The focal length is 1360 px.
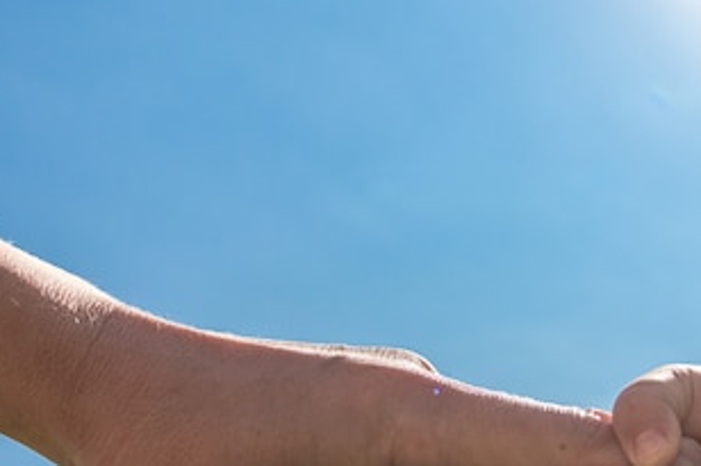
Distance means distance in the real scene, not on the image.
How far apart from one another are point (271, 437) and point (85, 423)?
22 centimetres

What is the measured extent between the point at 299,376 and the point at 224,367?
9 cm

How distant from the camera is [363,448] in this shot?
1507 millimetres

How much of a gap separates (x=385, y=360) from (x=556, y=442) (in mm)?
220

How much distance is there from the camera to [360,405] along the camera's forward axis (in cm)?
151

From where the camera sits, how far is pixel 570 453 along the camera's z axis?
155cm

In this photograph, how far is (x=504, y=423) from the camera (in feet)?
5.05

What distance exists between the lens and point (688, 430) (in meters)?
1.59

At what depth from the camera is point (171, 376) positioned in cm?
153

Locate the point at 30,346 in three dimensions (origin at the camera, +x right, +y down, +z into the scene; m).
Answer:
(-0.35, 0.13, 1.55)

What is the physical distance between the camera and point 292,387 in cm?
152

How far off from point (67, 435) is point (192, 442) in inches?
6.2

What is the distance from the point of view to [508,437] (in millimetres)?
1539

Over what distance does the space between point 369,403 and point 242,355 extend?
0.52 ft

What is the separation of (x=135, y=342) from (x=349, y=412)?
259 mm

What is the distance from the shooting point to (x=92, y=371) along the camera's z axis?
1.55 meters

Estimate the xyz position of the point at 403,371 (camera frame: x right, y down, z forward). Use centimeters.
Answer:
(6, 16, 155)

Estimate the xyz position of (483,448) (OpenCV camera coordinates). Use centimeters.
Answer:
(15, 25, 154)
